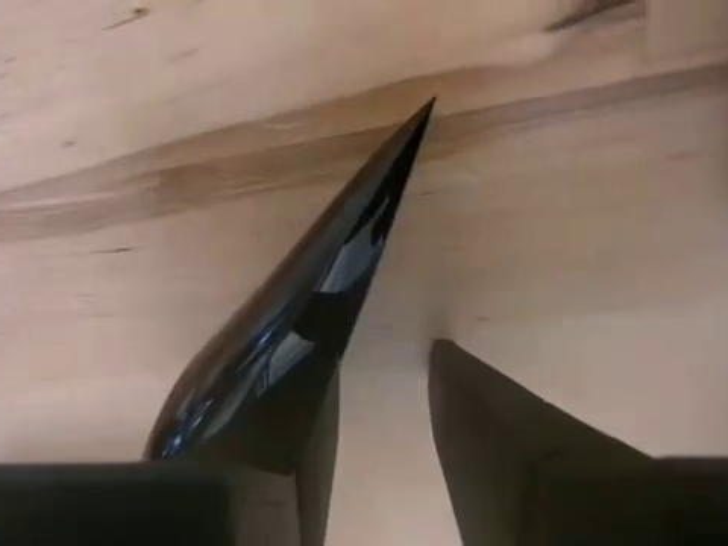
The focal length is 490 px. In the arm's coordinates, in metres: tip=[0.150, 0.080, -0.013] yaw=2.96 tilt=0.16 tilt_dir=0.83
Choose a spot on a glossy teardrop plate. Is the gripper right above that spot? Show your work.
Glossy teardrop plate: at (299, 304)
Where the gripper would land: (388, 352)
Offset right in the image ≈ -0.016 m
Offset up in the image ≈ 0.024 m
Image right, in the arm's axes = (cos(yaw), sin(yaw)) = (cos(2.96), sin(2.96)) = (-0.984, 0.181)
Image up, in the arm's axes = (-sin(yaw), cos(yaw)) = (-0.181, -0.984)
Move = offset right * image right + offset up * image up = -0.016 * (-0.984, 0.181) + 0.024 * (-0.181, -0.984) = (0.011, -0.027) m
New position = tip + move = (0.150, 0.080) + (0.011, -0.027) = (0.161, 0.053) m
Distance to move = sqrt(0.011^2 + (-0.027)^2) = 0.029 m
Lined up (within 0.02 m)? 0.029 >= 0.02, so no
